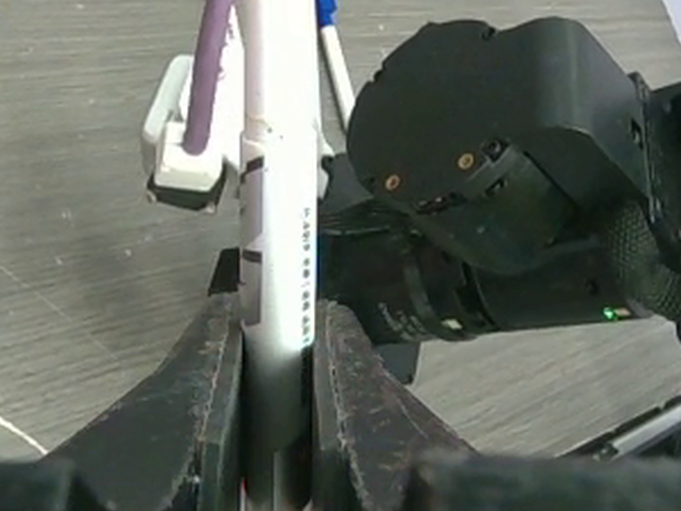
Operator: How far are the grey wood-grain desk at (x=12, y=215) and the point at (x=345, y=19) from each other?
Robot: 26.0 centimeters.
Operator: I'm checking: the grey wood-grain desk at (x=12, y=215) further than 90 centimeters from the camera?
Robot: No.
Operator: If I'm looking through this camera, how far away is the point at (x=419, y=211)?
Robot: 23.1 centimeters.
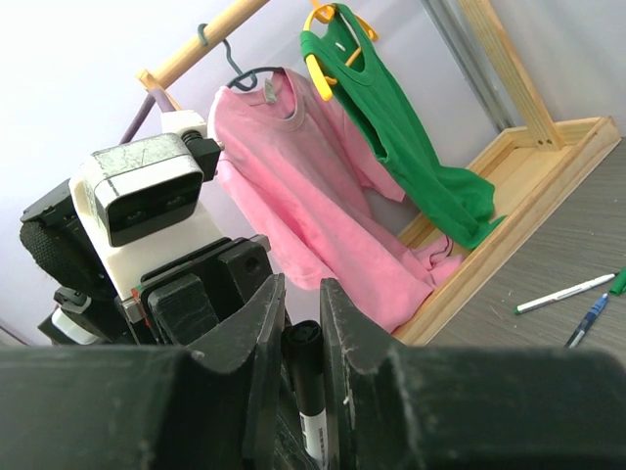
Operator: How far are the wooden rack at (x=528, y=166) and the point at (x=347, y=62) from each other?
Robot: 45.1 centimeters.
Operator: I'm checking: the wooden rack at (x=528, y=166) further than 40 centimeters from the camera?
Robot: Yes.
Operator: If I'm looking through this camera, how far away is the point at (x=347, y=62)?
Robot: 57.9 centimeters.
